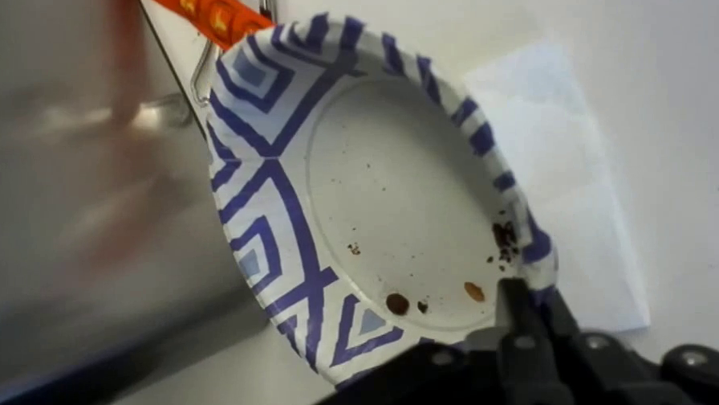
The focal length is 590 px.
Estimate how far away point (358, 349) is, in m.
0.24
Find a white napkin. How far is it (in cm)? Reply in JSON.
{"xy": [525, 89], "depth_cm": 24.8}
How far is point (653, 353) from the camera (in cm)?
24.7
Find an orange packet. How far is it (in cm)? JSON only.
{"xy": [232, 21], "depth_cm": 30.5}
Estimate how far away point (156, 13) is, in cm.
35.1
